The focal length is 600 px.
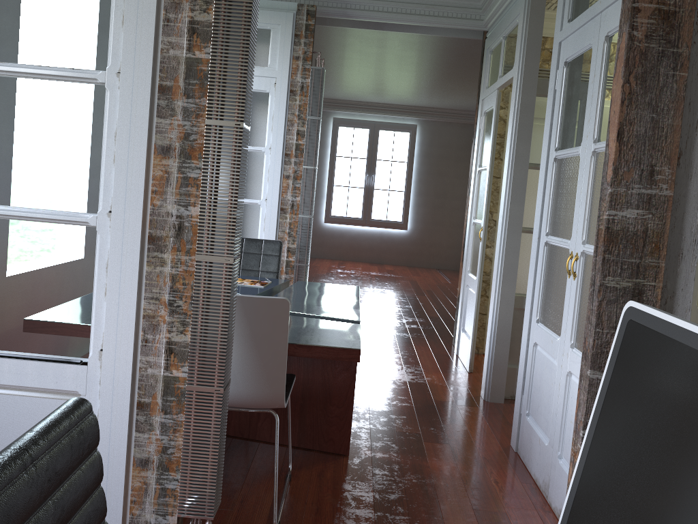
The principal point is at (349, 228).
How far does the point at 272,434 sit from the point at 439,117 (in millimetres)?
9008

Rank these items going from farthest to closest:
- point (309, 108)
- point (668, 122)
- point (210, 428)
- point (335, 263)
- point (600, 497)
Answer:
point (335, 263), point (309, 108), point (210, 428), point (668, 122), point (600, 497)

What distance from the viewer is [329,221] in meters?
11.4

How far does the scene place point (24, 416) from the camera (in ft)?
6.18

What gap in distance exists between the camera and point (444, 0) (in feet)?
16.5

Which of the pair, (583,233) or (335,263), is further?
(335,263)

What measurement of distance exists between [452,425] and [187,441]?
83.8 inches

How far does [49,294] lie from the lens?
186cm

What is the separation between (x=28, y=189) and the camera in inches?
72.6

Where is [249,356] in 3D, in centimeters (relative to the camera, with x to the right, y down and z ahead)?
(-37, 47, 223)

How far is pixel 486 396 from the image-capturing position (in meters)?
4.05

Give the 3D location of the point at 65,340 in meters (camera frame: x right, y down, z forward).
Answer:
(-0.88, 0.35, 1.87)

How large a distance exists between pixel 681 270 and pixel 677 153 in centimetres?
34

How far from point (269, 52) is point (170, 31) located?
3.22m

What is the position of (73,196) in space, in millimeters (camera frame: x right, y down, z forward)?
(-840, -96, 1844)

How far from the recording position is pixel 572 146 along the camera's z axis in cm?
286

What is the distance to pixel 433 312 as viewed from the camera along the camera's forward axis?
7.08 meters

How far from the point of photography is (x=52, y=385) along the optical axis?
1864 mm

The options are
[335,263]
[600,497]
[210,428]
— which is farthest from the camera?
[335,263]

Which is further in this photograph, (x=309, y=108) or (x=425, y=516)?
(x=309, y=108)

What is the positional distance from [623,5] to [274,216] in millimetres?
3548

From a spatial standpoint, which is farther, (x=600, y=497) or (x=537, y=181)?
(x=537, y=181)

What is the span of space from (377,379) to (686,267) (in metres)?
2.86
